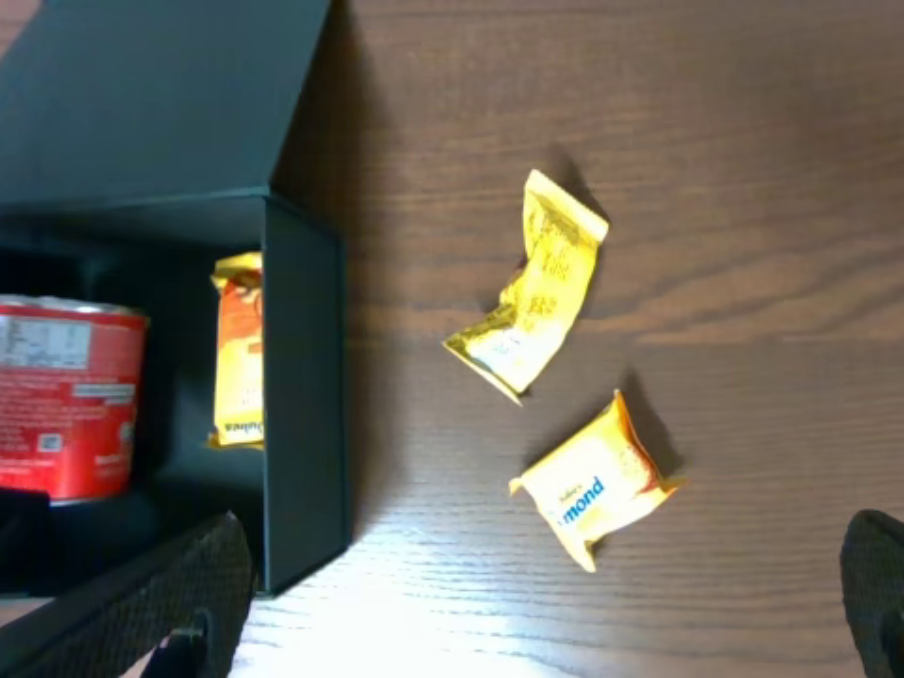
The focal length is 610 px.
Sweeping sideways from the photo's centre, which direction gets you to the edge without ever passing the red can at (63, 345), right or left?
right
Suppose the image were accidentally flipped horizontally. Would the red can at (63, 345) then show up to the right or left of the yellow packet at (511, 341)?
right
